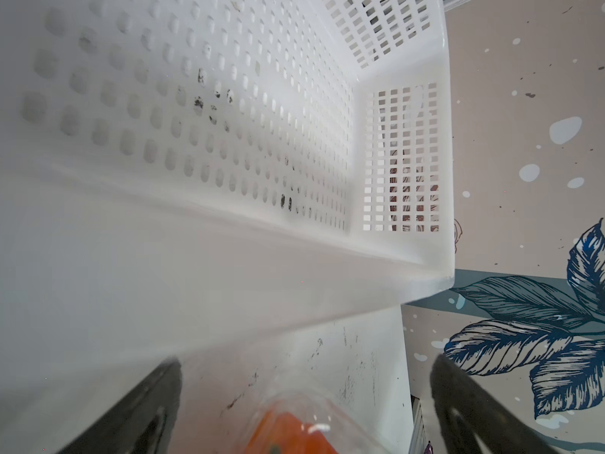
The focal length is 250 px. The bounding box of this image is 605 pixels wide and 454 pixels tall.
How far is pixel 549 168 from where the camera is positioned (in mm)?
357

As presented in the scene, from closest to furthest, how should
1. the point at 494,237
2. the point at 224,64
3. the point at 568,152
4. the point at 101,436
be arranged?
the point at 101,436 → the point at 224,64 → the point at 568,152 → the point at 494,237

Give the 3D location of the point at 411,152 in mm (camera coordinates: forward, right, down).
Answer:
(284, 122, -79)

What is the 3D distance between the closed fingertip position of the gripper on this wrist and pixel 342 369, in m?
0.212

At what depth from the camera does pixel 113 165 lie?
111mm

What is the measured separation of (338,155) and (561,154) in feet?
1.066

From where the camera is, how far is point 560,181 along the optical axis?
0.353 meters

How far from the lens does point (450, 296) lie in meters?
0.484

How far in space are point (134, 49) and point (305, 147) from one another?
139 mm

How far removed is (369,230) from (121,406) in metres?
0.270

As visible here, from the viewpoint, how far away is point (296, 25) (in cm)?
21.9

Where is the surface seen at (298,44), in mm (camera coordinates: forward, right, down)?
(220, -4, -150)

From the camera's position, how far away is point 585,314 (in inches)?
14.56

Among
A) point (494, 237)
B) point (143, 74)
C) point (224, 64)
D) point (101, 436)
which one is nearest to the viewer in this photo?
point (101, 436)

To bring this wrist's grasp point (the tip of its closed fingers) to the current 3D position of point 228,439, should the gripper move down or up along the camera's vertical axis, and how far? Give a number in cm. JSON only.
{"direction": "down", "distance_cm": 7.2}

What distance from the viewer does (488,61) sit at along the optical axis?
37.3cm

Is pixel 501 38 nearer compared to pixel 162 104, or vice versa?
pixel 162 104

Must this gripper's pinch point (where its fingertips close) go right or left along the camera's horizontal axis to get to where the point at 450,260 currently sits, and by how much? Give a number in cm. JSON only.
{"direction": "right", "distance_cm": 15.5}

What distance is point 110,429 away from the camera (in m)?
0.064

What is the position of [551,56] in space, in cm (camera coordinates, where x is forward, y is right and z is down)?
(33.5, 33.5, -21.5)

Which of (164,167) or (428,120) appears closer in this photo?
(164,167)

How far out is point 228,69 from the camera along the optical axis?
0.533ft

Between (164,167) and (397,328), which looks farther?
(397,328)

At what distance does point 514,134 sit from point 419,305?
33.1cm

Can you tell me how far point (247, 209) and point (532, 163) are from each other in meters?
0.428

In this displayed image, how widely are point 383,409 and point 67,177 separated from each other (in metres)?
0.443

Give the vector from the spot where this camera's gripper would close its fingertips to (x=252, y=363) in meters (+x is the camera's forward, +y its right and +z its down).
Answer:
(0.078, -0.035, 0.038)
